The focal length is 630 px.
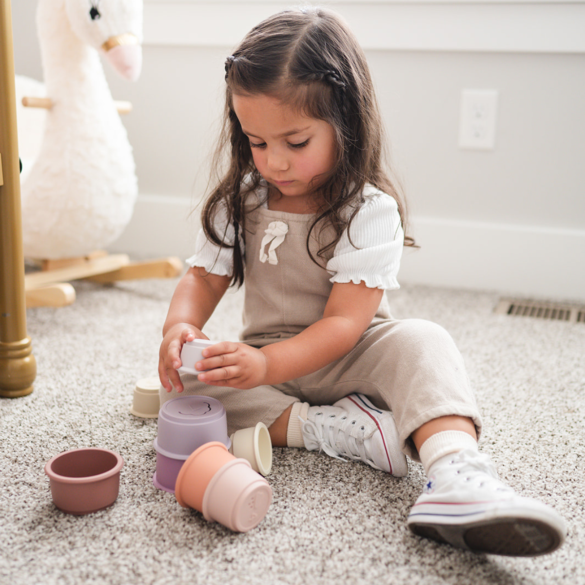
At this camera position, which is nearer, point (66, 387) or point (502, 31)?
point (66, 387)

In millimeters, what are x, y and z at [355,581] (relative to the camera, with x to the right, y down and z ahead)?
(54, 249, 544)

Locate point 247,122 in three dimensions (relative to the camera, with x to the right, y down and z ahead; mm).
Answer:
(-52, -197, 729)

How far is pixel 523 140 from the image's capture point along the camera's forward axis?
57.6 inches

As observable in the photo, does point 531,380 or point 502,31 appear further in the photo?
point 502,31

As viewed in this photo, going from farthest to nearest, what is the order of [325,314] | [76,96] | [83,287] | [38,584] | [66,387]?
[83,287] > [76,96] > [66,387] > [325,314] > [38,584]

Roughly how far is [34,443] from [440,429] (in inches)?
19.0

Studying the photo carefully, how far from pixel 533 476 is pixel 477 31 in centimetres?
107

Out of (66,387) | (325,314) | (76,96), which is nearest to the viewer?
(325,314)

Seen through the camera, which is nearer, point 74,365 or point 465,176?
point 74,365

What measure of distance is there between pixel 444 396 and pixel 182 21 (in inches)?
53.0

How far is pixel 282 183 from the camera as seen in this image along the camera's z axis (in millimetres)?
773

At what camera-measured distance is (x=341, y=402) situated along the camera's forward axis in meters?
0.81

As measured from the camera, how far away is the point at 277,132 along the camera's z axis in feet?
2.35

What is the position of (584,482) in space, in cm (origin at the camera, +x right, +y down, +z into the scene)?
(33, 22, 71)

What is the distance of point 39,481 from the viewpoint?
2.26 feet

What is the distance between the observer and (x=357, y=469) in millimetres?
738

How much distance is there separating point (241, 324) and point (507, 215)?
716 mm

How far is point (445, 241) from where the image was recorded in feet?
5.11

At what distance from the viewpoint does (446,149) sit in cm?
152

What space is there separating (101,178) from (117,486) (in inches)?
30.7

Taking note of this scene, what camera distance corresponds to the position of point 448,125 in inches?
59.4

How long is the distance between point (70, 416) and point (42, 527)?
252mm
